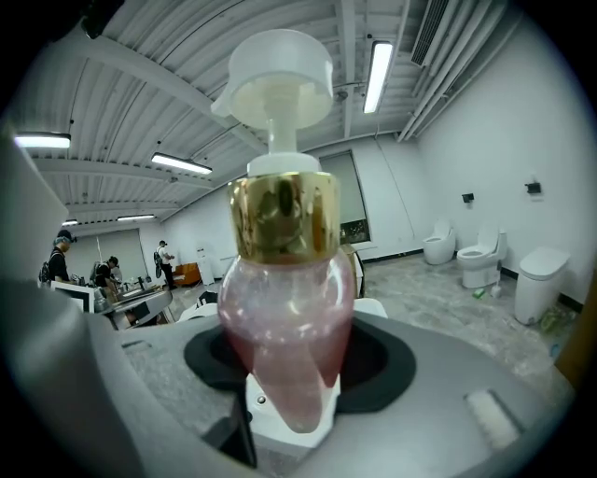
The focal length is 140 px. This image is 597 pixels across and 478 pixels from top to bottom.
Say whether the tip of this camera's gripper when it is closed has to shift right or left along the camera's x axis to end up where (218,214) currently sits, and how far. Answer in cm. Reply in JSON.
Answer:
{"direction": "left", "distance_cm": 235.8}

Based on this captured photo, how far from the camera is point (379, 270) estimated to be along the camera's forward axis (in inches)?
95.64

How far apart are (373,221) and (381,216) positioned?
0.22 m

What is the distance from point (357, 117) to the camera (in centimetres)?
206.5

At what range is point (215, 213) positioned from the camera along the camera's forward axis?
381.7 cm

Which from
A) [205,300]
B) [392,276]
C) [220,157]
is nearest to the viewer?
[205,300]

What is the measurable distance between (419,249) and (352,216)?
1727 millimetres

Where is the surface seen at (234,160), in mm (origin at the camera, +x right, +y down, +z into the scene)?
(-1469, -1786, 2808)

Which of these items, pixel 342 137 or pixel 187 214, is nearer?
pixel 342 137

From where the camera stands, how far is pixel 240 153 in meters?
2.63

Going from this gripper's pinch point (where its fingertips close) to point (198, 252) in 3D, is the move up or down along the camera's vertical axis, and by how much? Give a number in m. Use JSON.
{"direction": "down", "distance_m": 0.378}

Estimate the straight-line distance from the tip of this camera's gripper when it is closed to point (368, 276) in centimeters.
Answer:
258.6

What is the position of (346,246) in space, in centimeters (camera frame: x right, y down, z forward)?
(71.4, 11.4, 205.9)

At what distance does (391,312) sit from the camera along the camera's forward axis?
127.0 cm

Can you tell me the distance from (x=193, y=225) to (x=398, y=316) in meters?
5.61

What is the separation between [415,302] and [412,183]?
8.322 ft

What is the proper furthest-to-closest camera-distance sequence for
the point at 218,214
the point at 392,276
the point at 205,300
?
the point at 218,214, the point at 392,276, the point at 205,300

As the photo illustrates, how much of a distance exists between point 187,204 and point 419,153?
6637 mm

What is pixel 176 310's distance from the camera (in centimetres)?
221.5

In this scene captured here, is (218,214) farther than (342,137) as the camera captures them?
Yes

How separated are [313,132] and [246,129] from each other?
1.33m

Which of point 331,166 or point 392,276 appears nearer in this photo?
point 392,276

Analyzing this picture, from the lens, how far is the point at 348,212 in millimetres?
3071

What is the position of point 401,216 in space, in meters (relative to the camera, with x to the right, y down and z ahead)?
(2.204, -0.481, 2.626)

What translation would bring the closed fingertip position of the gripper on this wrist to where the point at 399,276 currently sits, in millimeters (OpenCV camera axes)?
(1627, 565, 1842)

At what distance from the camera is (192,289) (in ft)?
11.38

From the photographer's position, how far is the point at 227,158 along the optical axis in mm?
2642
